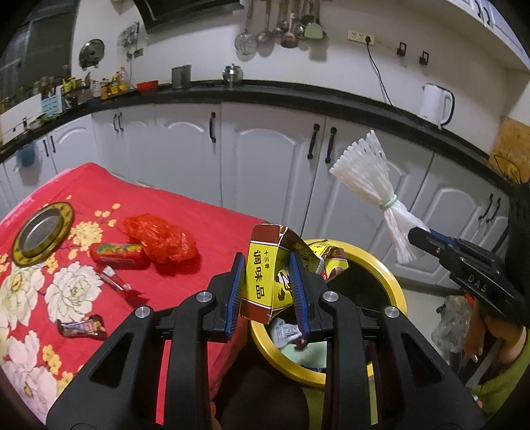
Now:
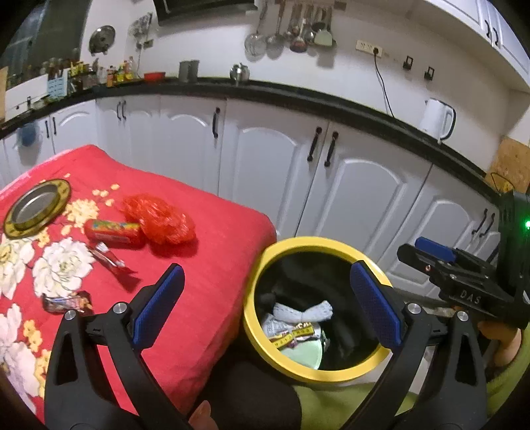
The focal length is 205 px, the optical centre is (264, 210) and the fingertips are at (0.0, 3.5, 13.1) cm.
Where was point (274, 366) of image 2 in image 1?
[281, 371]
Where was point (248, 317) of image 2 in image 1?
[255, 326]
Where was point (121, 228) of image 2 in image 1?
[124, 250]
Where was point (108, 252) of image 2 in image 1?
[114, 275]
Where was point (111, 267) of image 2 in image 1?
[118, 290]
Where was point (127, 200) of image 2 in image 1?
[128, 222]
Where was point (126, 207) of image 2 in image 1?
[128, 229]
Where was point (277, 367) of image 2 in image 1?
[284, 372]
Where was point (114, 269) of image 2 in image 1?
[121, 293]
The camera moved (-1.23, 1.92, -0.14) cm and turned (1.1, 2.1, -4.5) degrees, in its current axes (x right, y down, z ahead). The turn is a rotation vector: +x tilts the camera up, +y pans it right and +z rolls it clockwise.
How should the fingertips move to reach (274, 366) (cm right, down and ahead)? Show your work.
In image 1: (281, 371)
Lens distortion: too large to triangulate
Estimated depth ≈ 19.3 cm
Right of the camera ≈ 1.2 cm
Down from the camera ≈ 18.8 cm
From the fingertips = (right, down, depth) - fingertips = (1.2, 18.8, 19.3) - (0.0, 3.5, 13.1) = (1.2, 15.3, 6.2) cm
Between the fingers? no
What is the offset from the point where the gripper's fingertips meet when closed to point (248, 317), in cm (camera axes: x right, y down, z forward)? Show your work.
In image 1: (255, 326)
Lens distortion: too large to triangulate
Estimated depth ≈ 23.8 cm
Right of the camera ≈ -2.1 cm
Down from the camera ≈ 13.7 cm
From the fingertips = (right, down, depth) - fingertips = (-2.1, 13.7, 23.8) - (0.0, 3.5, 13.1) = (-2.1, 10.2, 10.7) cm
Between the fingers? no
